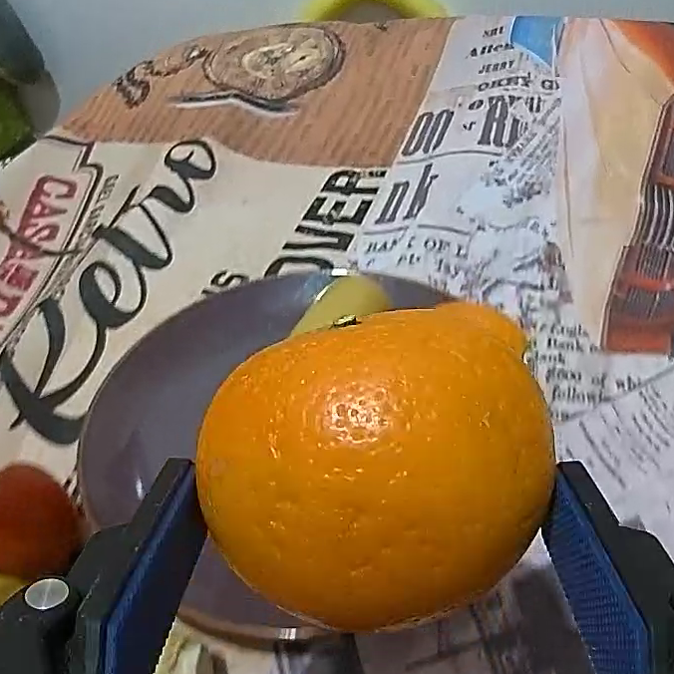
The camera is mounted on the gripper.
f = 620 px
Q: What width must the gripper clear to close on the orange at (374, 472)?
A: Approx. 61 mm.
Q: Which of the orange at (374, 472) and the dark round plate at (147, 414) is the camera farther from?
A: The dark round plate.
